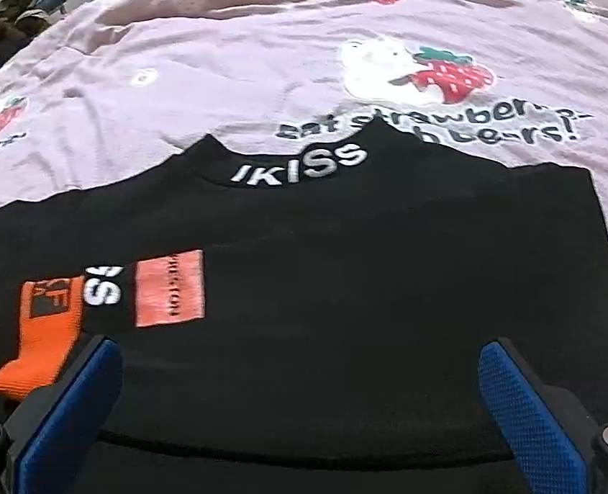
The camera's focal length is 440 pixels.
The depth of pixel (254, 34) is 487 mm.
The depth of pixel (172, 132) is 375 mm.
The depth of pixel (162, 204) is 297 mm.
